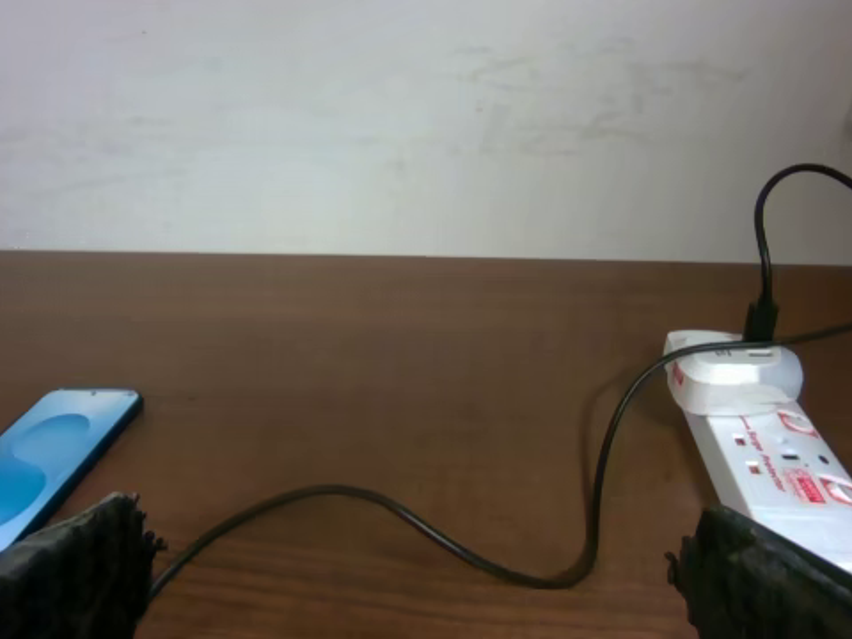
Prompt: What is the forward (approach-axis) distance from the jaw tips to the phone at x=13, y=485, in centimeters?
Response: about 18.7 cm

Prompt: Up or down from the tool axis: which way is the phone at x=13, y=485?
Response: down

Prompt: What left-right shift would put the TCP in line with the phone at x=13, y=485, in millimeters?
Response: 238 mm left

